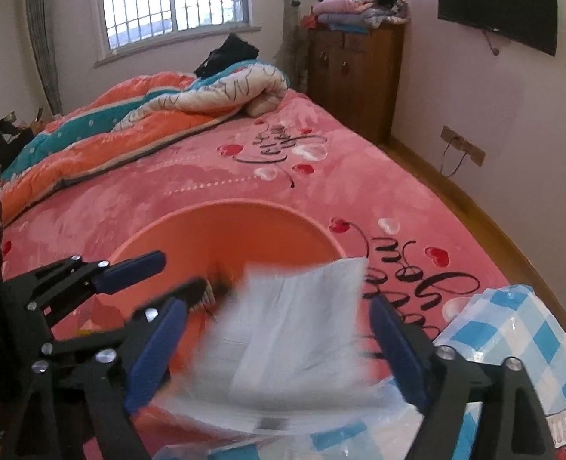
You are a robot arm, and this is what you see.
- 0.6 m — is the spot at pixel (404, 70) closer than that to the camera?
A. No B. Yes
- A. No
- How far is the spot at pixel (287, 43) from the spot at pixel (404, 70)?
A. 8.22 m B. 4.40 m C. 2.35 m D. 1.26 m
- D. 1.26 m
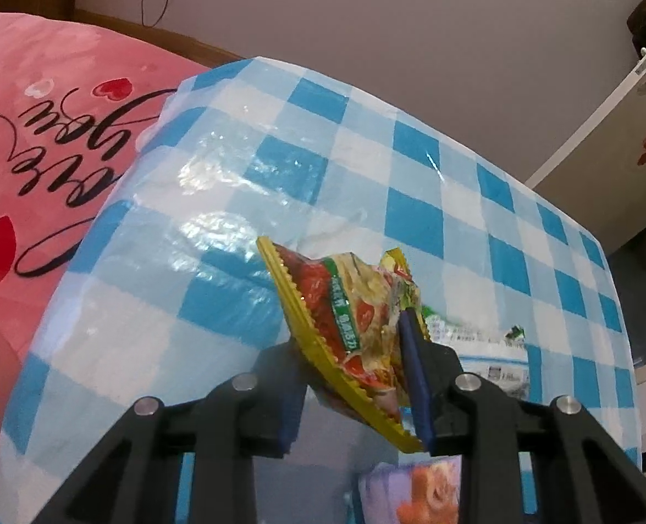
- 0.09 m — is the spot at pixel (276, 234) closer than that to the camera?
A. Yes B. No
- B. No
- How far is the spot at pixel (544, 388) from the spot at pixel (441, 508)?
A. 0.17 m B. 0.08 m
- A. 0.17 m
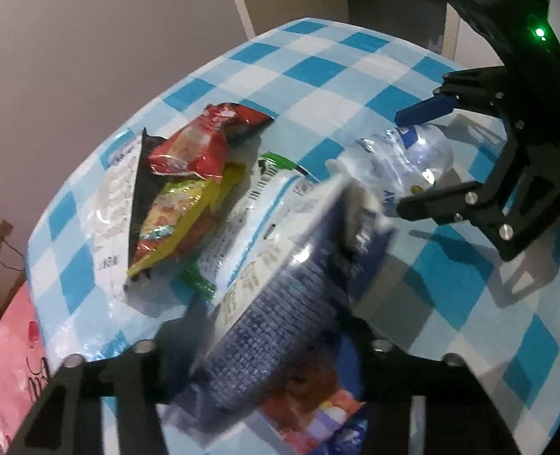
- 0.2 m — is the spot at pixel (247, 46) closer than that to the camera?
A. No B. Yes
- A. No
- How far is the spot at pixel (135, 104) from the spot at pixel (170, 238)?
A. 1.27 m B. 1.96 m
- A. 1.27 m
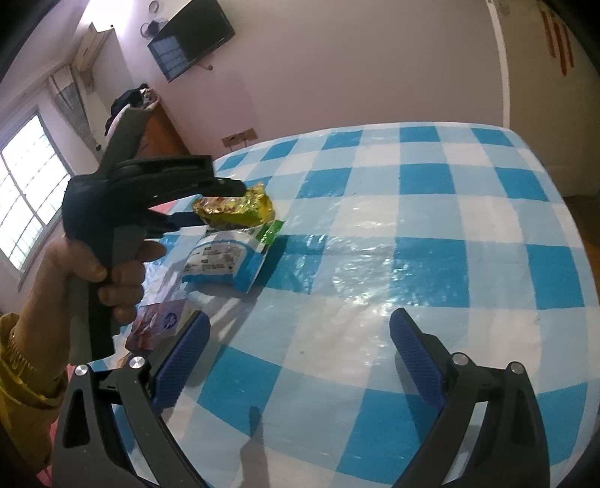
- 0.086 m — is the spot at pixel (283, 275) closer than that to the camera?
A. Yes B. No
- B. No
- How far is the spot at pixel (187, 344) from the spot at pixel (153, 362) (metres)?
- 0.02 m
